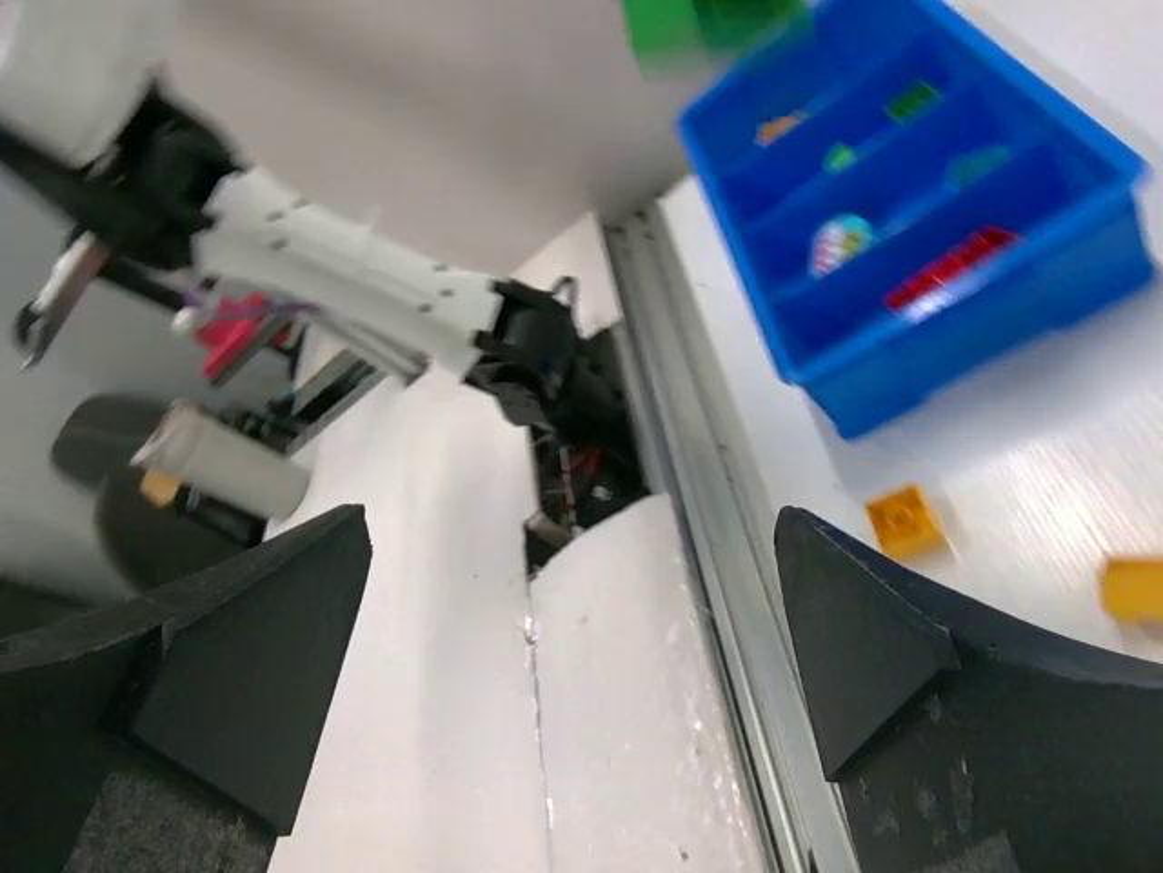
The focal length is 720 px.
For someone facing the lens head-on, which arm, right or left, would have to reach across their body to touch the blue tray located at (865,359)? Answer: right
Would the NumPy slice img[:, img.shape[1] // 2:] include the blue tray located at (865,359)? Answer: yes
